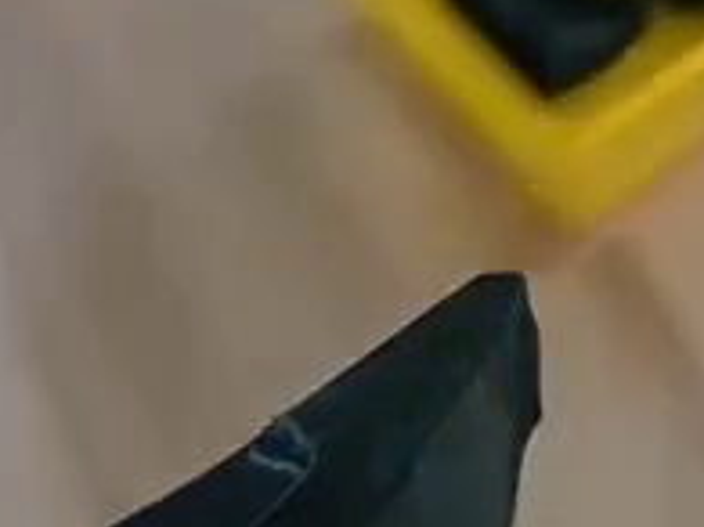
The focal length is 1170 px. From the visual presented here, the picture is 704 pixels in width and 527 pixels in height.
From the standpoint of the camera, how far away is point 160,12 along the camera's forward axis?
31.5 centimetres

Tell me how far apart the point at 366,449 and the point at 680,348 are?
18.9cm

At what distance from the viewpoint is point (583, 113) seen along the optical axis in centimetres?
27.8

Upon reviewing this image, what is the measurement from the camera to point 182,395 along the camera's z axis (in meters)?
0.264

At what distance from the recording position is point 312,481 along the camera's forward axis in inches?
2.77

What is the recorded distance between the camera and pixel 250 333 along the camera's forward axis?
268 mm

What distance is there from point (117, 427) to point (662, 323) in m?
0.114

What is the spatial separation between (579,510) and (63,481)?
0.102 m

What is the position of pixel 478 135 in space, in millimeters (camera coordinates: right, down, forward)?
(30, -30, 282)

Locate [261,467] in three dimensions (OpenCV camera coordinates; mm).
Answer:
(-5, 12, 73)

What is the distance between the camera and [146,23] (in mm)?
314

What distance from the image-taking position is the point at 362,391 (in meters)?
0.082

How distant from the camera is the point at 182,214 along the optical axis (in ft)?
0.934

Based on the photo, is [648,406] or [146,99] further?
[146,99]

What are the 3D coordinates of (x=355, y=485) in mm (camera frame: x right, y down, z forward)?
(1, 12, 70)

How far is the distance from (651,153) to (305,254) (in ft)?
0.264

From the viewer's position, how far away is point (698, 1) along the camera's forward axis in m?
0.277

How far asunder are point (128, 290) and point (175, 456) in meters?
0.041

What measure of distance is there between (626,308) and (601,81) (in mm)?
60
